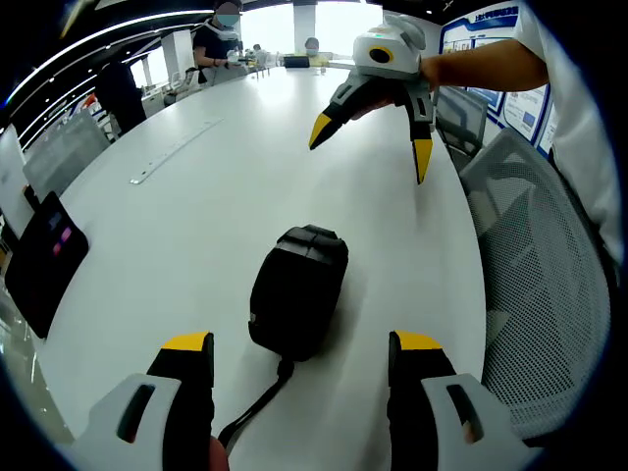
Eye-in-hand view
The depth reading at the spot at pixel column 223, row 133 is 40.3 centimetres.
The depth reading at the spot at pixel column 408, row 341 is 8.9 centimetres.
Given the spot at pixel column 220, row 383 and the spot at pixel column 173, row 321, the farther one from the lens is the spot at pixel column 173, row 321.
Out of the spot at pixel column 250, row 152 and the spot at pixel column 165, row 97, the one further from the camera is the spot at pixel column 165, row 97.
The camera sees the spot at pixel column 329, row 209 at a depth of 24.9 centimetres.
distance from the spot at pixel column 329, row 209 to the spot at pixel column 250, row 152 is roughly 19.7 centimetres
